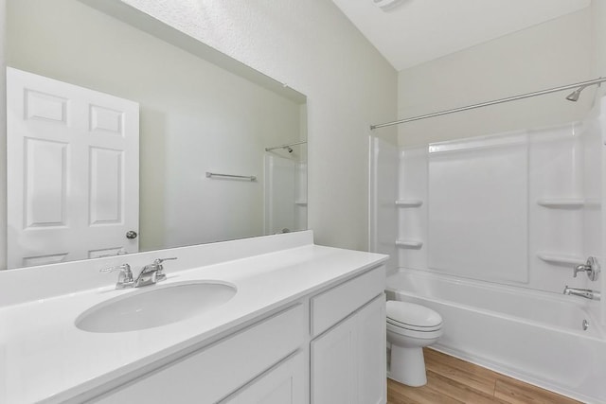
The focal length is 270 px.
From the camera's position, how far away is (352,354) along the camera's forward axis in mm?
1113

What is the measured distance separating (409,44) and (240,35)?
1808 mm

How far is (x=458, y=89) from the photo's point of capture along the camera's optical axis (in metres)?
2.53

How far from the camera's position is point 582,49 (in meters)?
2.00

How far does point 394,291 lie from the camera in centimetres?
215

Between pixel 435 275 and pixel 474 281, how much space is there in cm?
33

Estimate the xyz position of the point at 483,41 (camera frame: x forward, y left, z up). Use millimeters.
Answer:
(2367, -1611, 1438)

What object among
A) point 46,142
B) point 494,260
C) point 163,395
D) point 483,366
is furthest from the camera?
point 494,260

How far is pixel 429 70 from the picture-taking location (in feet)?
8.79

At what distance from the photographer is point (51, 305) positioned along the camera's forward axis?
0.71 meters

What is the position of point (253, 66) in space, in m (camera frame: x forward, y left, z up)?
(1.35, 0.25, 0.69)

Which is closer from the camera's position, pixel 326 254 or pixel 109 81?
pixel 109 81

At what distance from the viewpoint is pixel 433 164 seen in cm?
261

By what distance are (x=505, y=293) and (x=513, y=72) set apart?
1873mm

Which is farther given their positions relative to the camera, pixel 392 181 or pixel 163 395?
pixel 392 181

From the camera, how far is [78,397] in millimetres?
414

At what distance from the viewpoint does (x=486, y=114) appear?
2391 millimetres

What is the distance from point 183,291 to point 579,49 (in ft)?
10.2

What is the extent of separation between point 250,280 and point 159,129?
26.9 inches

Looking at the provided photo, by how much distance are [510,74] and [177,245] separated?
9.47ft

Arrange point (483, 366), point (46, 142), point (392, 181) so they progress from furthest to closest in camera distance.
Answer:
1. point (392, 181)
2. point (483, 366)
3. point (46, 142)

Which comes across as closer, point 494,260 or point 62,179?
point 62,179

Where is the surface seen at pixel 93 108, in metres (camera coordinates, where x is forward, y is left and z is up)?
(0.86, 0.68, 0.30)
